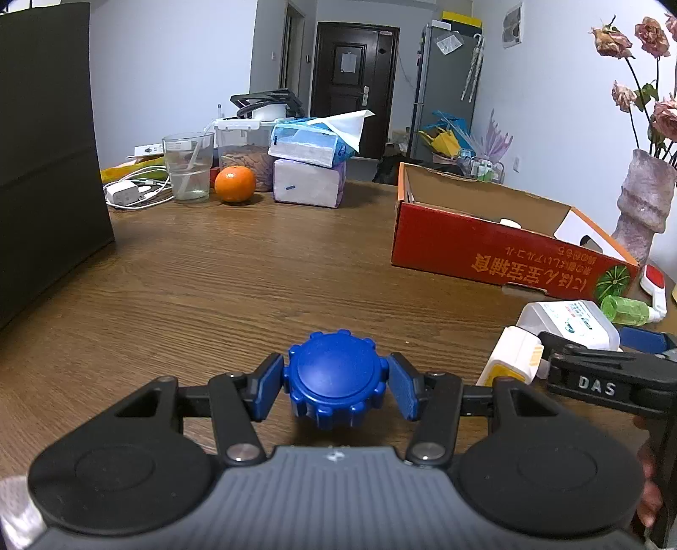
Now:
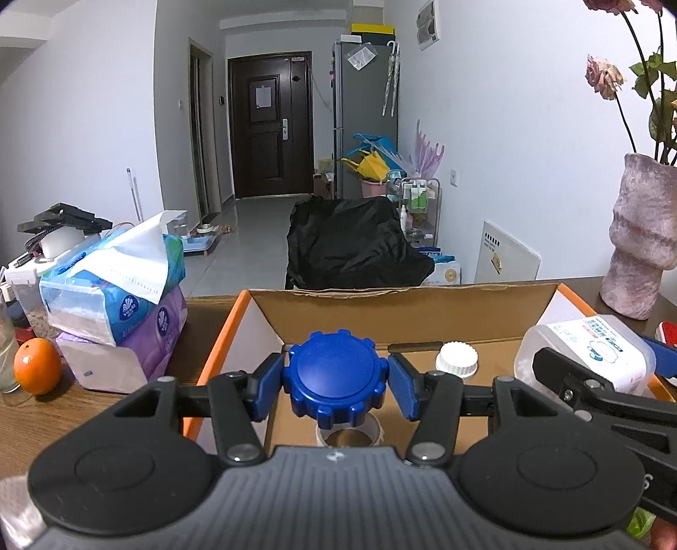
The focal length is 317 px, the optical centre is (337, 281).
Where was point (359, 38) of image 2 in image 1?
[448, 26]
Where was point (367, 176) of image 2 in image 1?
[440, 151]
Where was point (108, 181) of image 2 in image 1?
[197, 113]
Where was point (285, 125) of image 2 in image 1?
[366, 92]
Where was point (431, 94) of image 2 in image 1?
[508, 89]
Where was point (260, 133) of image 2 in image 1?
[340, 95]
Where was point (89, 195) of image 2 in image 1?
[175, 123]
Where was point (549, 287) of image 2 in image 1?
[565, 207]
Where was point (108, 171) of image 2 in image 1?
[198, 104]
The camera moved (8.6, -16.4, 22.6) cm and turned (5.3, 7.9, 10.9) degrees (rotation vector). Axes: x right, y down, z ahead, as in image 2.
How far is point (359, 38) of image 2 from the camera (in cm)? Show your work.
Same point in image 1: (448, 26)
Lens distortion: too large to triangulate
Depth: about 217.8 cm
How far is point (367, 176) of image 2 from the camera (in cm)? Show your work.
Same point in image 1: (440, 151)
Lens distortion: too large to triangulate
Depth: about 243.2 cm
